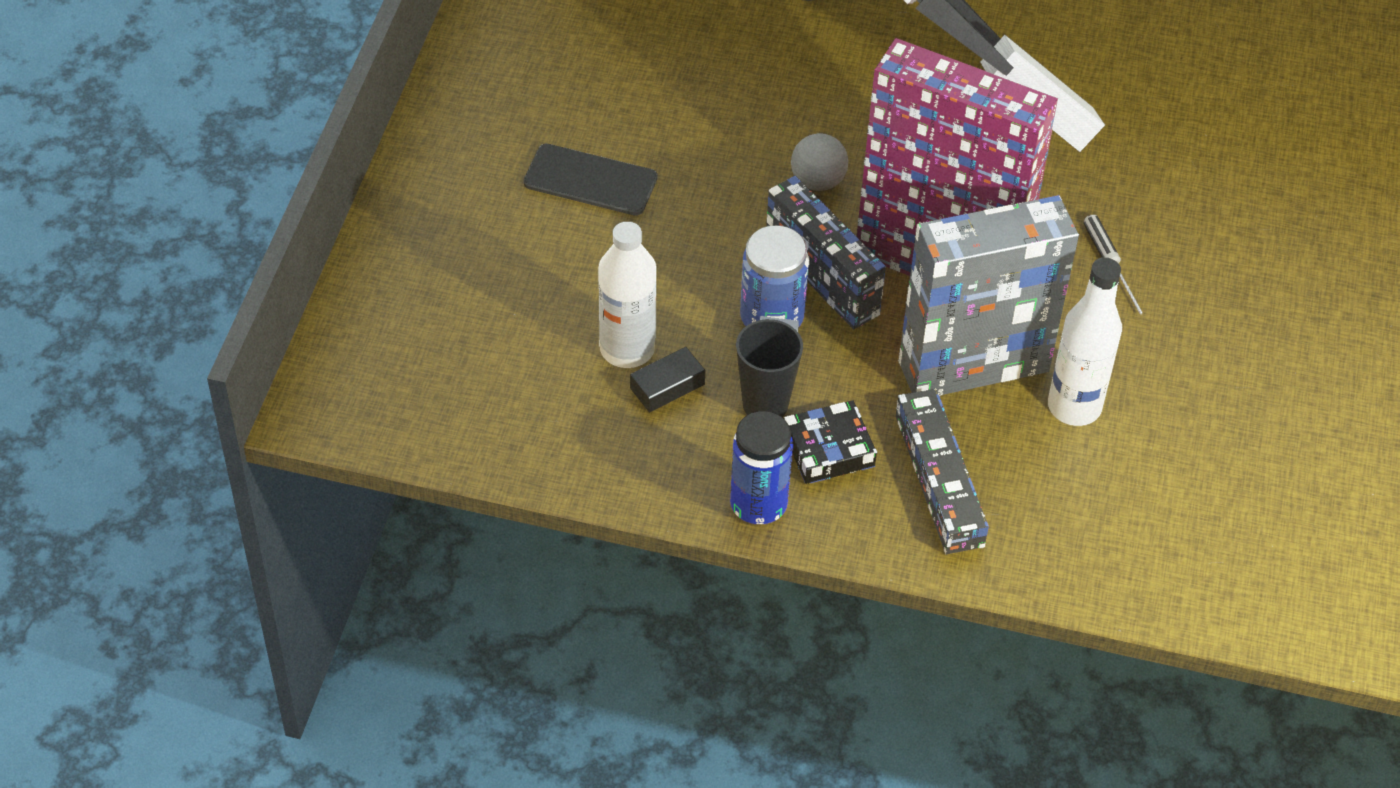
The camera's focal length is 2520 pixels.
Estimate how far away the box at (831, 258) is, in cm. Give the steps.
Physical size ≈ 18.2 cm
Edges: (768, 193), (879, 308)
Apparent size = √((879 - 768)² + (308 - 193)²) = 160 px
Depth = focal length · physical size / apparent size = 2520 · 18.2 / 160 = 286.6 cm
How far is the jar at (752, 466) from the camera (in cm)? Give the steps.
Physical size ≈ 6.1 cm
Edges: (732, 465), (790, 469)
Apparent size = √((790 - 732)² + (469 - 465)²) = 58 px
Depth = focal length · physical size / apparent size = 2520 · 6.1 / 58 = 265.0 cm
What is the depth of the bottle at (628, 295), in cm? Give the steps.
Physical size ≈ 6.0 cm
Edges: (599, 295), (655, 295)
Apparent size = 655 - 599 = 56 px
Depth = focal length · physical size / apparent size = 2520 · 6.0 / 56 = 270.0 cm
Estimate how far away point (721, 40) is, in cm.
310.3
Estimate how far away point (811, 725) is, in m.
3.230
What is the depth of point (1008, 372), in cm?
277.8
